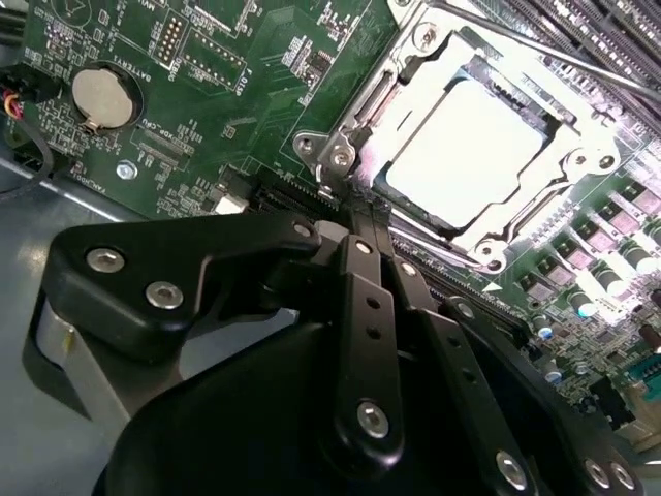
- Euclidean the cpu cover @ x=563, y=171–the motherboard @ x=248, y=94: 11.4 centimeters
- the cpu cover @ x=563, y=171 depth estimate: 14.5 centimeters
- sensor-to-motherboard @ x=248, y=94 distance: 14.0 centimeters
